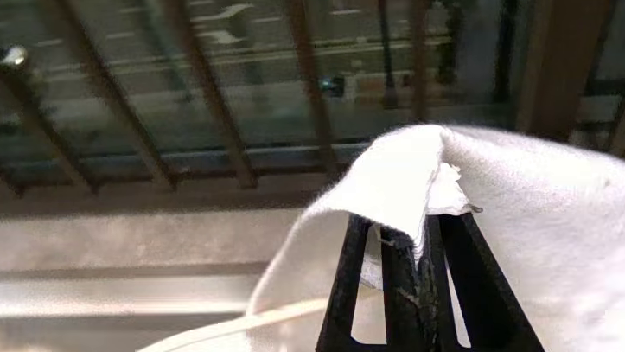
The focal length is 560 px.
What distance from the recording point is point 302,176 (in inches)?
32.63

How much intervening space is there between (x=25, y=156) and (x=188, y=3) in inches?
16.43

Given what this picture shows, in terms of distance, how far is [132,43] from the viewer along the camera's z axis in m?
0.721

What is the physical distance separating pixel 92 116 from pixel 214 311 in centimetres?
37.3

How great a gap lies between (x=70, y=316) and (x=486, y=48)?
80.0 cm

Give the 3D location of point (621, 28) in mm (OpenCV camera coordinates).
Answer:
(353, -168, 610)

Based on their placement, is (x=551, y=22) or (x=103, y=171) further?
(x=103, y=171)

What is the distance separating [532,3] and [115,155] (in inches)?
24.81

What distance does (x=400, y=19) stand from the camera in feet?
2.083

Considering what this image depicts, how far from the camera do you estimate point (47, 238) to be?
0.835 m

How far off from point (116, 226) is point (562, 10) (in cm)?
68.7

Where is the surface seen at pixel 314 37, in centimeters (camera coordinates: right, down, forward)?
(0.4, -16.3, 66.7)

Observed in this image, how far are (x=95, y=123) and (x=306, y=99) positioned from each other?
0.318 metres

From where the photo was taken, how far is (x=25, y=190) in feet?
3.091

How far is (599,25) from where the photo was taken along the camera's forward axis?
60.3 centimetres

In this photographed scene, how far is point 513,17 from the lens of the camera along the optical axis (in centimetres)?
61.9

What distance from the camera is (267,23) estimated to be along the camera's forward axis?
0.668 m

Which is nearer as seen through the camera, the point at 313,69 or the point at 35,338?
the point at 313,69

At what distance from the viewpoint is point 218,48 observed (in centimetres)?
70.6

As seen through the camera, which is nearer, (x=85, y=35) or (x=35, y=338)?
(x=85, y=35)

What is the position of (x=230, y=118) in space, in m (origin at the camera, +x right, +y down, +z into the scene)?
(-0.108, -0.078, 0.773)
